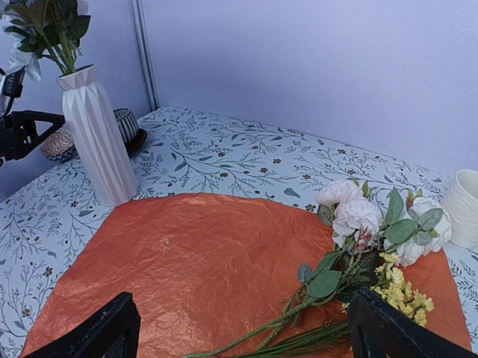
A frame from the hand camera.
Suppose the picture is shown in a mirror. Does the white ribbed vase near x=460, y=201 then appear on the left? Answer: yes
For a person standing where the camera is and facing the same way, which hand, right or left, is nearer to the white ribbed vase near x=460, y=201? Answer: right
